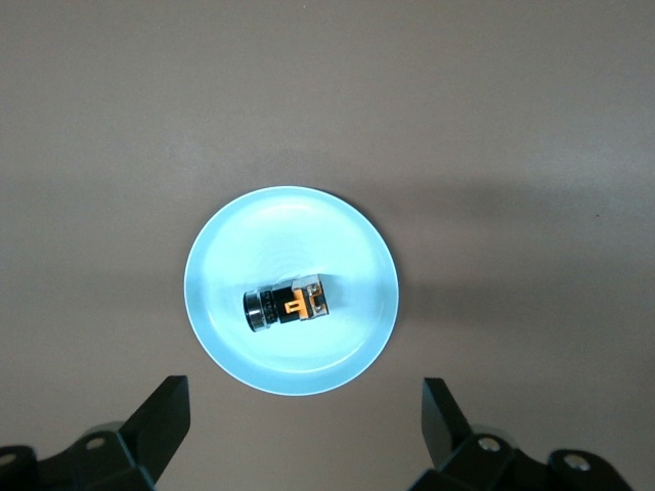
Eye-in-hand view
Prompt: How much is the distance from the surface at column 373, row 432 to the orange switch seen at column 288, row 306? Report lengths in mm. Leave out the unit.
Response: 157

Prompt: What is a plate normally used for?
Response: Holding or serving food

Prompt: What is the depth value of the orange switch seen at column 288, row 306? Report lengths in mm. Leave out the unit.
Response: 318

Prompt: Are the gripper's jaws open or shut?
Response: The gripper's jaws are open.

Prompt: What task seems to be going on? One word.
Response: Grasping

